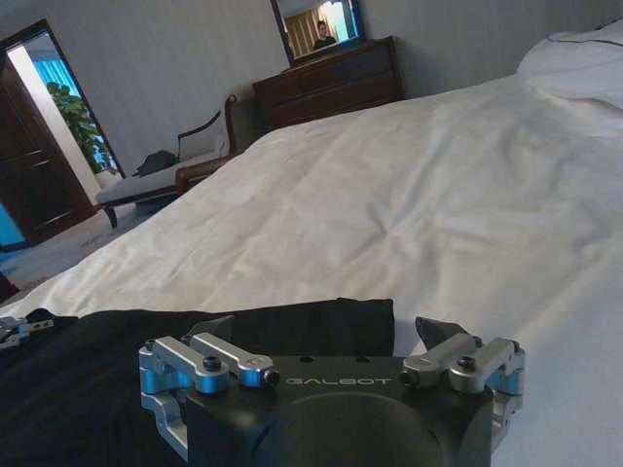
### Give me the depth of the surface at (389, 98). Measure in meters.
about 2.861 m

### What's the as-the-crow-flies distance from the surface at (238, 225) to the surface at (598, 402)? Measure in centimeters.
about 56.7 cm

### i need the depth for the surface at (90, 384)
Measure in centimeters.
about 37.3 cm

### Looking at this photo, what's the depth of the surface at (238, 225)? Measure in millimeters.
about 694 mm

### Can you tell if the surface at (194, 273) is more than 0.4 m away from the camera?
yes

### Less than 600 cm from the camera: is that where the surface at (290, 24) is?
yes

